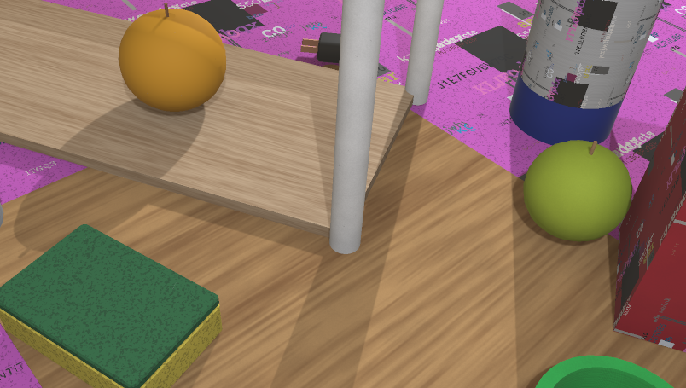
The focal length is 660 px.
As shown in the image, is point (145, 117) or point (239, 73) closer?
point (145, 117)

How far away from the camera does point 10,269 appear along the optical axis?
1.385 feet

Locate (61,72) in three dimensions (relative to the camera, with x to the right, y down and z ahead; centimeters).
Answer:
(-24.2, -10.4, 57.1)

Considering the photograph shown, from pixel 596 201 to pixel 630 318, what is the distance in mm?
75

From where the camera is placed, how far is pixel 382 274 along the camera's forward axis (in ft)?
1.427

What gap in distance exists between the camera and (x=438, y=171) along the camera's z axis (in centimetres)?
51.5

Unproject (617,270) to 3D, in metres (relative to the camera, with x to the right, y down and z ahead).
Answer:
(0.185, 0.052, 0.446)

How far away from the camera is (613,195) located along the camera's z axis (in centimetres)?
42.4

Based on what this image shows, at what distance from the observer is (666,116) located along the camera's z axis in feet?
1.938

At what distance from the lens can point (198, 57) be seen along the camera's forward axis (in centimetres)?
49.4

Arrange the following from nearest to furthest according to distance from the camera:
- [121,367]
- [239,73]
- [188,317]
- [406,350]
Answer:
[121,367] < [188,317] < [406,350] < [239,73]

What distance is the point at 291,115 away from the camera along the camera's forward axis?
1.782ft

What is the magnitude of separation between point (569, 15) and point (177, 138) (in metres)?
0.307

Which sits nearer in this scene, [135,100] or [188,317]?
[188,317]

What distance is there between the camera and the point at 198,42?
0.495 meters

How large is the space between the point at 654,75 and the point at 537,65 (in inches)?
7.51

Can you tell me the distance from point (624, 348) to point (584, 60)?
215 millimetres
